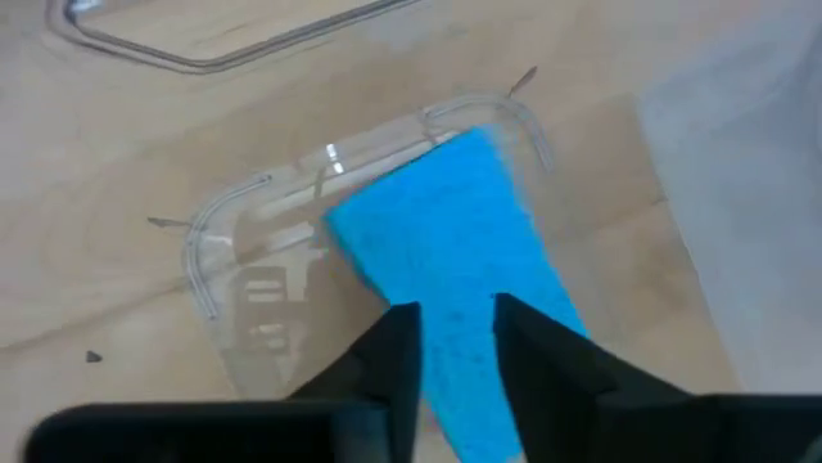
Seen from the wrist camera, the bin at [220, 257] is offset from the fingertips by 8.2 centimetres to the left.
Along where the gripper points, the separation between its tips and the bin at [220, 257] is 4.5 centimetres.
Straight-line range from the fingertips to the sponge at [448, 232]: 3.7 centimetres.
